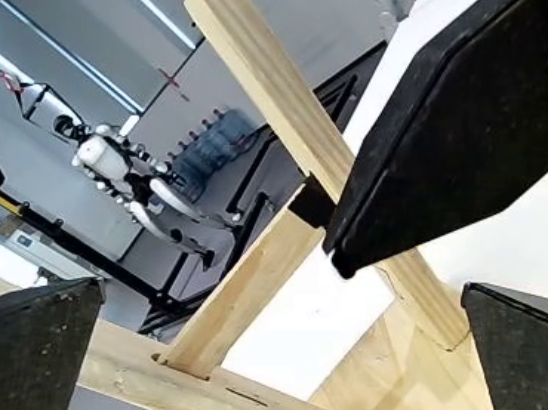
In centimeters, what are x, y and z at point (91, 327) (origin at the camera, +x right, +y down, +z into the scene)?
(-3.8, 2.6, 9.2)

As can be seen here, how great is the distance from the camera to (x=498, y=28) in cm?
6.7

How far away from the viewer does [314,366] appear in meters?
0.324

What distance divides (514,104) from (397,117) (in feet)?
0.059

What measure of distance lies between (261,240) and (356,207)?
0.449 ft

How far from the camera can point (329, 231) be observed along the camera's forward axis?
0.087 metres

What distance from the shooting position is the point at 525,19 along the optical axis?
0.067 metres

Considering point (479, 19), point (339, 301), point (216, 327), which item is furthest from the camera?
point (339, 301)

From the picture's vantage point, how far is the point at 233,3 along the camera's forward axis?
183mm

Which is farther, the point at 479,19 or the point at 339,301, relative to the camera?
the point at 339,301

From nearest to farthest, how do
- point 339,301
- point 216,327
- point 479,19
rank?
point 479,19
point 216,327
point 339,301

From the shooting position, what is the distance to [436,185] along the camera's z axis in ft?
0.252

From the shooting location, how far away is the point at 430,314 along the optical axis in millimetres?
229

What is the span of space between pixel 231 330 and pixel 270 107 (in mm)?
106

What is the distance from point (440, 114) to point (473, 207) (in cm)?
1.9

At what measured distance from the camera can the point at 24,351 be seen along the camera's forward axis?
7.0 cm

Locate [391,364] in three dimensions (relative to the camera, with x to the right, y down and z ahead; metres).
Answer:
(0.071, 0.096, 0.259)

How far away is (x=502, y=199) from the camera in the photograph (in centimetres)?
7.9

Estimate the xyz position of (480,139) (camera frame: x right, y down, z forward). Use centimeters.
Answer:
(3.4, -1.0, 7.3)

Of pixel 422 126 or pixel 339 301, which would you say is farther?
pixel 339 301

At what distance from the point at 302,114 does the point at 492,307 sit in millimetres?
129

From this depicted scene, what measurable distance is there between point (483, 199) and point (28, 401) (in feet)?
0.271
